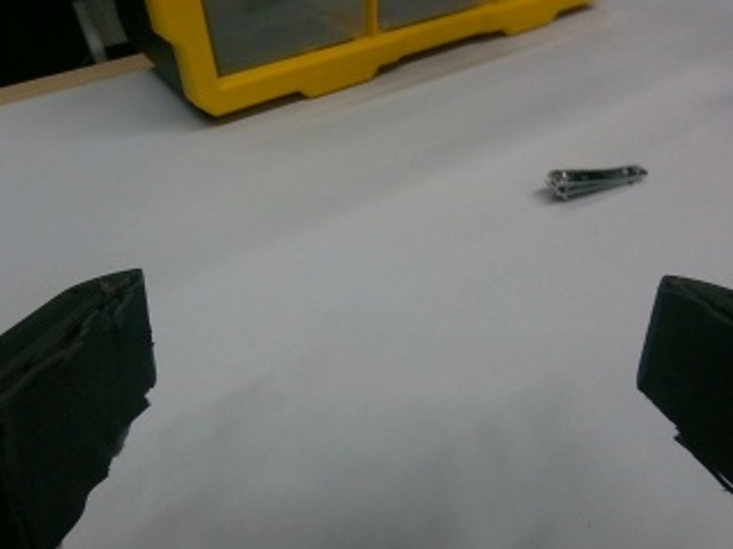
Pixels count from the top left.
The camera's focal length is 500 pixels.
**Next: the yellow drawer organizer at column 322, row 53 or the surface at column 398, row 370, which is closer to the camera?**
The surface at column 398, row 370.

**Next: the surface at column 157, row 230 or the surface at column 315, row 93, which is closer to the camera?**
The surface at column 157, row 230.

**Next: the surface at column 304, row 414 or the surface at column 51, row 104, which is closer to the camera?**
The surface at column 304, row 414.

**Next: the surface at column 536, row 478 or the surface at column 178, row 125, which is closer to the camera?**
The surface at column 536, row 478.

